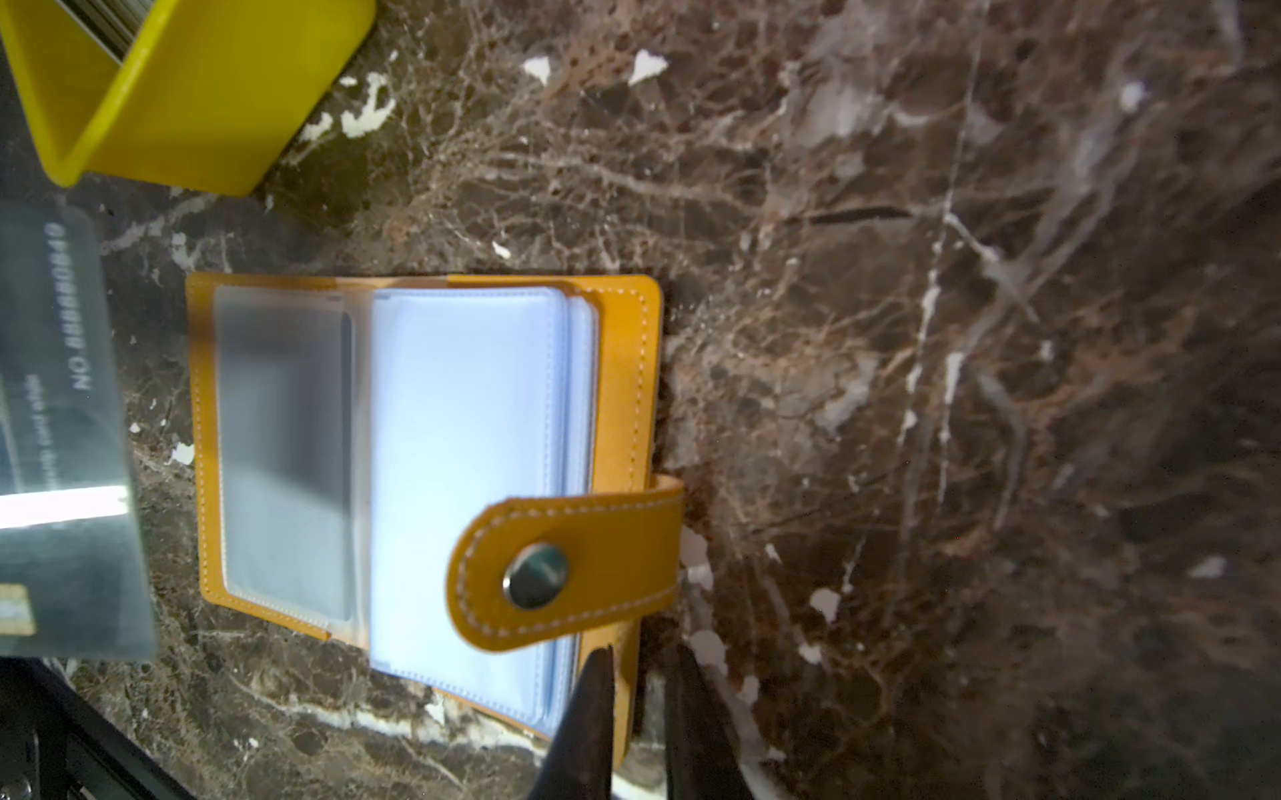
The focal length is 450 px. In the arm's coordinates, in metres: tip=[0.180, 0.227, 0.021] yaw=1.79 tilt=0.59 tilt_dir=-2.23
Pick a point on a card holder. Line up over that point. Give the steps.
Card holder: at (616, 529)
Spot straight below the gripper: (647, 650)
Gap right in the picture ≈ 0.004 m
Gap up in the picture ≈ 0.032 m
Picture right, in the arm's axes = (cos(yaw), sin(yaw)) = (cos(1.79), sin(1.79)) = (-0.217, 0.976)
Picture up, in the arm's axes = (-sin(yaw), cos(yaw)) = (-0.976, -0.217)
Move = gap right * picture right + gap up * picture up = 0.004 * (-0.217, 0.976) + 0.032 * (-0.976, -0.217) = (-0.032, -0.003) m
Goal = tip + move = (0.180, 0.227) + (-0.032, -0.003) = (0.148, 0.224) m
Distance to move = sqrt((-0.032)^2 + (-0.003)^2) = 0.032 m
Lined up already (within 0.02 m)? 0.032 >= 0.02, so no
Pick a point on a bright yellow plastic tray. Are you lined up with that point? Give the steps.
Bright yellow plastic tray: at (189, 118)
Spot straight below the gripper: (647, 650)
Gap right in the picture ≈ -0.114 m
Gap up in the picture ≈ 0.122 m
Picture right, in the arm's axes = (cos(yaw), sin(yaw)) = (cos(1.79), sin(1.79)) = (-0.217, 0.976)
Picture up, in the arm's axes = (-sin(yaw), cos(yaw)) = (-0.976, -0.217)
Move = gap right * picture right + gap up * picture up = -0.114 * (-0.217, 0.976) + 0.122 * (-0.976, -0.217) = (-0.094, -0.138) m
Goal = tip + move = (0.180, 0.227) + (-0.094, -0.138) = (0.086, 0.089) m
Distance to move = sqrt((-0.094)^2 + (-0.138)^2) = 0.167 m
Lined up (within 0.02 m)? 0.167 >= 0.02, so no
